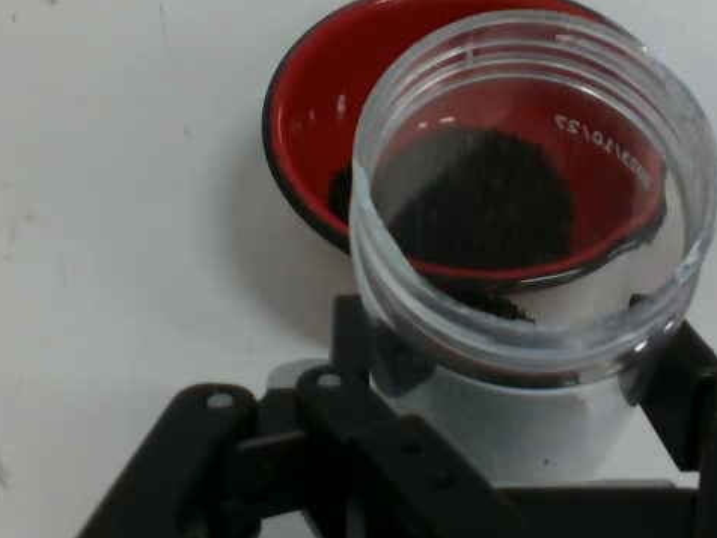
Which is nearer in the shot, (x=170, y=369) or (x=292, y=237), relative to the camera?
(x=170, y=369)

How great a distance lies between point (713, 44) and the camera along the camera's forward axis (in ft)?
1.430

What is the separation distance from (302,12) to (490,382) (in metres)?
0.330

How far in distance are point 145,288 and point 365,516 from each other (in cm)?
25.2

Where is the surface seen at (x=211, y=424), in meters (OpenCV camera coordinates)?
(-0.022, 0.023, 0.135)

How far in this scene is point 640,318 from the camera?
6.13 inches

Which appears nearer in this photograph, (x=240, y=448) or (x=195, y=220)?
(x=240, y=448)

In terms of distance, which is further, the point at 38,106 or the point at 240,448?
the point at 38,106

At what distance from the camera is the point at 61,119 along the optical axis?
1.345ft

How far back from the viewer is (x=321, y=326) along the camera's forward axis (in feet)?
1.144

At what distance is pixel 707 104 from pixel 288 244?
7.94 inches

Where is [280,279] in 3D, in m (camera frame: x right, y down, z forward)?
(-0.031, 0.004, 0.360)

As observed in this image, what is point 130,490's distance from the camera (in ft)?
0.386

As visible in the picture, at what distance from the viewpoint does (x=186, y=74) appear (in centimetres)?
42.6

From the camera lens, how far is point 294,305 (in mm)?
353

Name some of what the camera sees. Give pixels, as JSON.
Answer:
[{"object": "clear plastic cylindrical jar", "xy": [533, 202]}]

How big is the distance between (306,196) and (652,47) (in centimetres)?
21.8

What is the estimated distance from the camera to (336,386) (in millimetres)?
146
